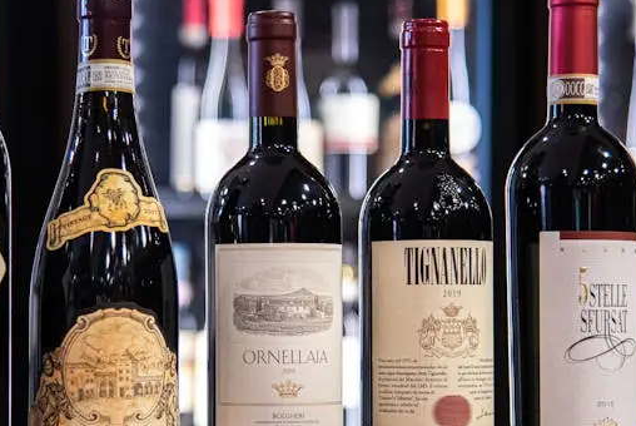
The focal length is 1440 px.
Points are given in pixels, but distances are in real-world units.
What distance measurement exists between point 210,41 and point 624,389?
1548mm

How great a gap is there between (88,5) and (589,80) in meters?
0.31

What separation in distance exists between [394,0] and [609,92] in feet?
1.21

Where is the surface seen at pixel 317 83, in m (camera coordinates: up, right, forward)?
(0.21, 0.00, 2.34)

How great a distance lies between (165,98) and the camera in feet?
7.50

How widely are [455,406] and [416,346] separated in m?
0.04

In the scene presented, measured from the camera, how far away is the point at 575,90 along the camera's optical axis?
884mm

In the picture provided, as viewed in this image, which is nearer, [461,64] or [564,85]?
[564,85]

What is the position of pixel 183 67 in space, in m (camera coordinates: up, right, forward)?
(0.24, -0.22, 2.32)

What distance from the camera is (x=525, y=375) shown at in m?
0.87

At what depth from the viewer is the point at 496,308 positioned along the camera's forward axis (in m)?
2.13

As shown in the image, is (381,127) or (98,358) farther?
(381,127)

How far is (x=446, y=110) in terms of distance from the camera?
87cm

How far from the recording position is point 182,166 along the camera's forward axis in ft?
7.32

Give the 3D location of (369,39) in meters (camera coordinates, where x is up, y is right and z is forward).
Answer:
(0.28, 0.08, 2.35)

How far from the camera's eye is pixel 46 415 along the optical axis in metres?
0.78

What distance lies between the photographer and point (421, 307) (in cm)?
83

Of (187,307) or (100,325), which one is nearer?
(100,325)

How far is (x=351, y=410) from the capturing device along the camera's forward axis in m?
2.17

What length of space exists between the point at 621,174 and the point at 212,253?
0.25m

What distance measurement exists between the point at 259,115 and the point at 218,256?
0.09m
